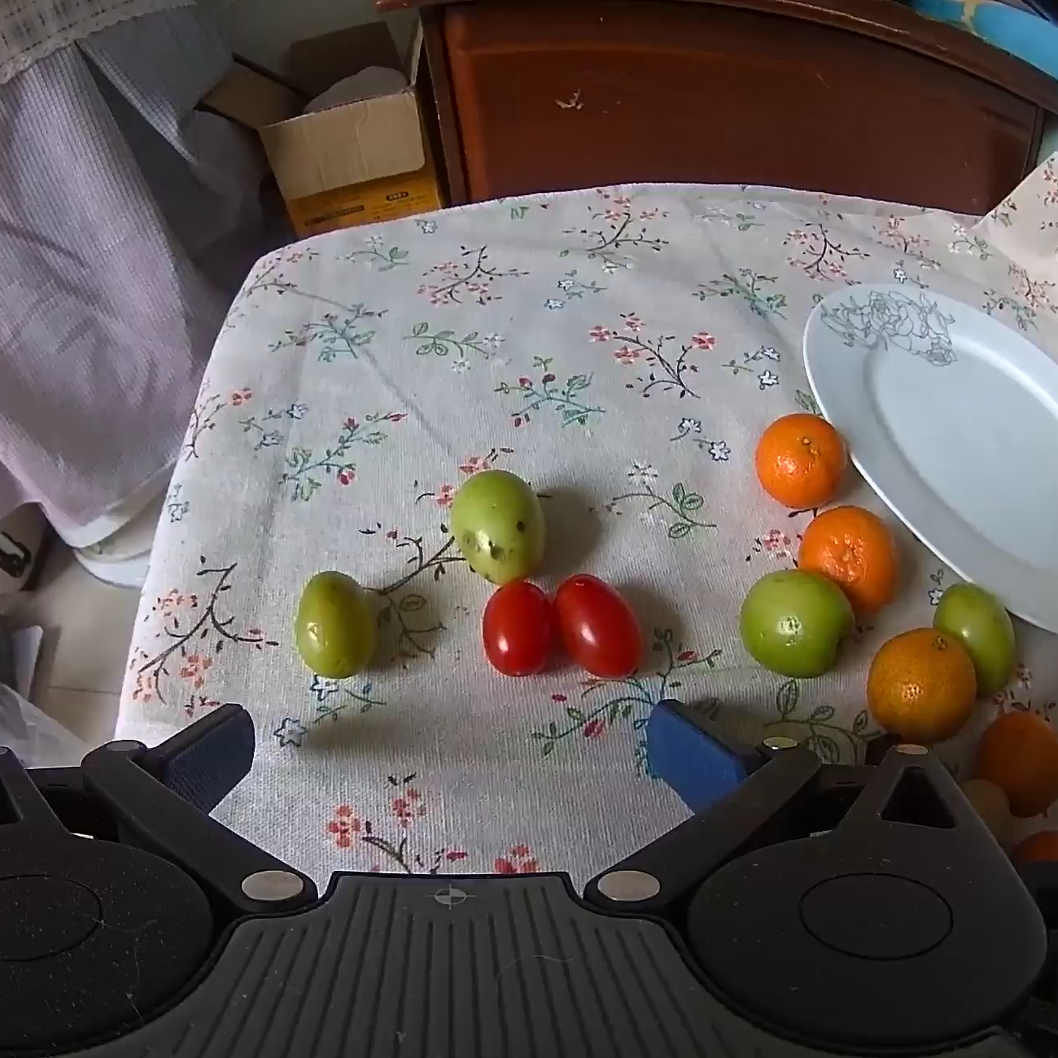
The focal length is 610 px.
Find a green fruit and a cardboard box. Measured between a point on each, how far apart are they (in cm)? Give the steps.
Green fruit: at (498, 526), depth ≈ 16.9 cm
Cardboard box: at (346, 155), depth ≈ 38.9 cm
Offset across the image ≈ 31.9 cm
Depth offset = 38.9 − 16.9 = 22.0 cm
Distance = √(offset across the image² + depth offset²) = √(31.9² + 22.0²) = 38.8 cm
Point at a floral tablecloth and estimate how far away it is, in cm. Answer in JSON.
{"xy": [533, 343], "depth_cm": 24.8}
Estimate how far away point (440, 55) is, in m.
0.246
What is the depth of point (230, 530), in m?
0.209
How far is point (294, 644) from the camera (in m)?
0.182
